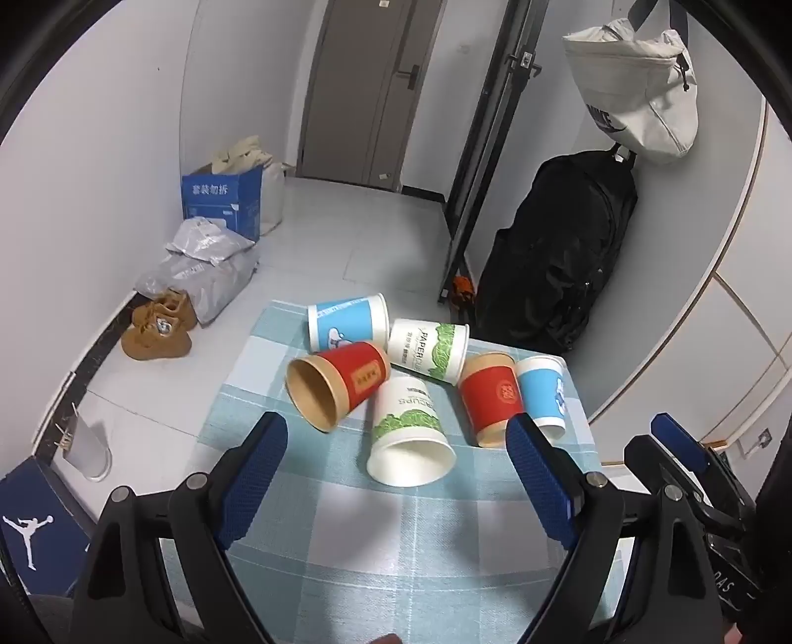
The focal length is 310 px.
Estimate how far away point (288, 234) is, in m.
1.350
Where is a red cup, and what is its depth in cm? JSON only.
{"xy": [342, 387], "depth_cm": 23.4}
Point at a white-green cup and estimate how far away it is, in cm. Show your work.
Location: (428, 349)
Edges: (388, 339), (466, 357)
Span in the image = √((466 - 388)² + (357 - 339)²) = 80 px
Actual span ≈ 8.0 cm
Depth = focal length × actual span / span in the image = 310 × 8.0 / 80 = 31.0 cm
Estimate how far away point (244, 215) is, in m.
1.023
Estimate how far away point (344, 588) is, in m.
0.163
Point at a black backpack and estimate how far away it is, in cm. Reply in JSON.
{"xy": [560, 258], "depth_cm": 41.7}
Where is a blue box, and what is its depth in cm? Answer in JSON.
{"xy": [223, 198], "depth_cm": 91.5}
